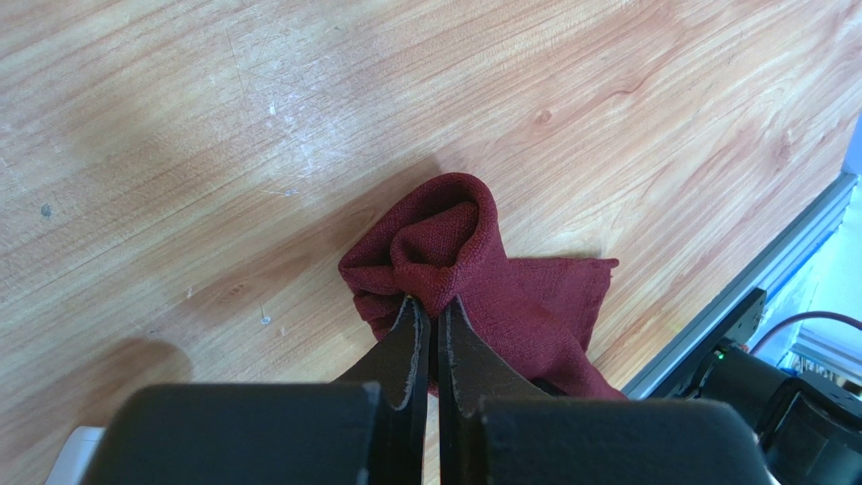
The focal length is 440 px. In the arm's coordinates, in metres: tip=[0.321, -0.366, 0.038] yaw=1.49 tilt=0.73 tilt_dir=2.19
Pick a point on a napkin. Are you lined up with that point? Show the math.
Napkin: pixel (456, 238)
Where the gripper would land if it went straight down: (396, 271)
Offset right in the picture ≈ 0.008 m
Offset up in the picture ≈ 0.022 m
Picture right, in the arm's axes = (cos(yaw), sin(yaw)) = (cos(1.49), sin(1.49)) = (0.081, 0.997)
Picture up, in the arm's axes = (-sin(yaw), cos(yaw)) = (-0.997, 0.081)
Move = offset right * picture right + offset up * picture up = 0.008 * (0.081, 0.997) + 0.022 * (-0.997, 0.081) = (-0.021, 0.010) m
New position = tip + move = (0.321, -0.366) + (-0.021, 0.010) = (0.300, -0.356) m
Length of the move = sqrt((-0.021)^2 + 0.010^2) = 0.023 m
Lined up (within 0.02 m)? 0.023 >= 0.02, so no
